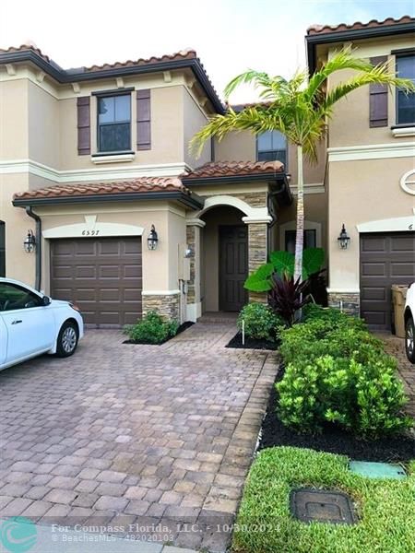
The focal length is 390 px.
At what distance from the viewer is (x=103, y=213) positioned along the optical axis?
380 inches

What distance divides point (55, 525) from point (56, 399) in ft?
8.70

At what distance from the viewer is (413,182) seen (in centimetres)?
887

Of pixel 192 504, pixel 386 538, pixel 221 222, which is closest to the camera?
pixel 386 538

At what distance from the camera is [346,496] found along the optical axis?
2.83 metres

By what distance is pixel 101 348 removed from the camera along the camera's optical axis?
793cm

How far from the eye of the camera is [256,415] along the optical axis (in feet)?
14.9

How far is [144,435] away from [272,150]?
1124 cm

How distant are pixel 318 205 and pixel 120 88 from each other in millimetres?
6996

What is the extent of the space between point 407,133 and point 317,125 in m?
2.20

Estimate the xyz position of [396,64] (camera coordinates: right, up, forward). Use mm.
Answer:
(4306, 4853, 8930)

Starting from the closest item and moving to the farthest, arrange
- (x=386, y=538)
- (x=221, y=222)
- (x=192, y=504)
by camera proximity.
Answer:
(x=386, y=538) → (x=192, y=504) → (x=221, y=222)

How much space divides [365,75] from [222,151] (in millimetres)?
6643

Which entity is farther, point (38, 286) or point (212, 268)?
point (212, 268)

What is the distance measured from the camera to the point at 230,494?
117 inches

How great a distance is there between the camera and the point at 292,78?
7785 mm

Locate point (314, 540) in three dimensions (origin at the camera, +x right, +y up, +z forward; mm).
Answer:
(643, -1594, 2359)

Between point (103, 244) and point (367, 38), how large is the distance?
7748 millimetres

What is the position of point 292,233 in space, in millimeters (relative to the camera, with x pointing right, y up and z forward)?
(2861, 1438, 13117)

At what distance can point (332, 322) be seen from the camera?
705 centimetres

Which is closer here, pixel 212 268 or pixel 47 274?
pixel 47 274

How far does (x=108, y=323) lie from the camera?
9.91 m

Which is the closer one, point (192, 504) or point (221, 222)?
point (192, 504)
